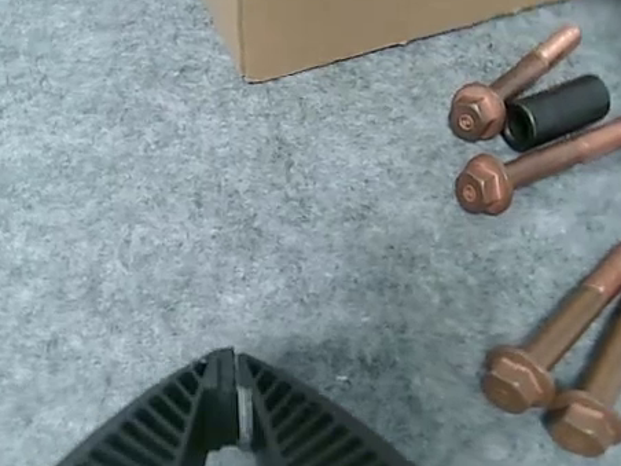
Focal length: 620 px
Input: i need the depth for the spot at pixel (88, 4)
Report lengths in cm. Just the number.
Output: 25.8
Input: Judging from the image, how far is the spot at pixel (279, 150) from the spot at pixel (91, 184)? Report lengths in cm. Just the number.
Output: 6.7
Input: For this image, determine the depth of the spot at pixel (279, 150). Report lengths in cm. Just the number.
Output: 22.5
